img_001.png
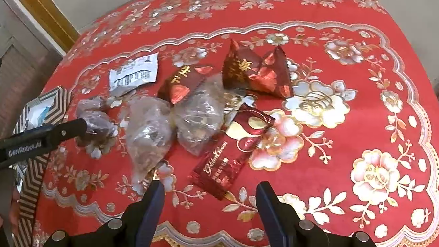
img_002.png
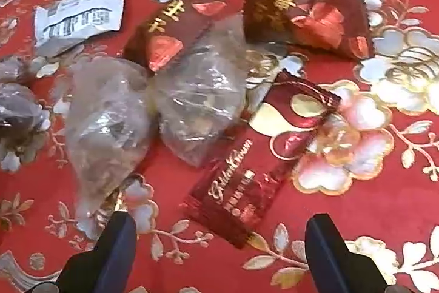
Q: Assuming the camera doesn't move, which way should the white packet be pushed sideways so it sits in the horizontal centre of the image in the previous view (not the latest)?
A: right
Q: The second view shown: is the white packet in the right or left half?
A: left
